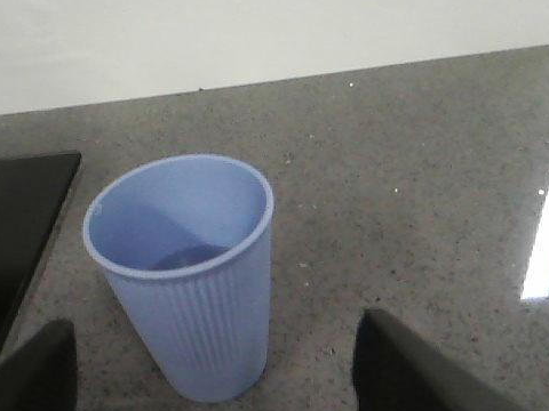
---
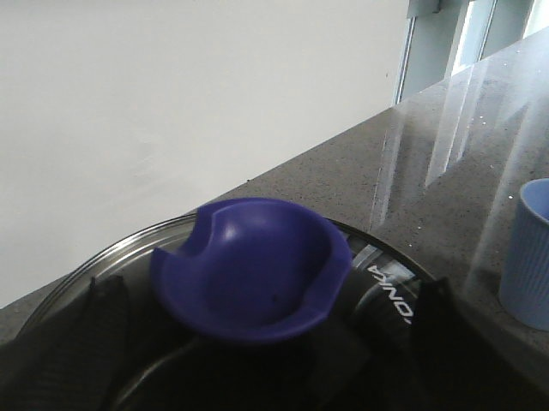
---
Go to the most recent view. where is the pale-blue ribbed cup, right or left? Right
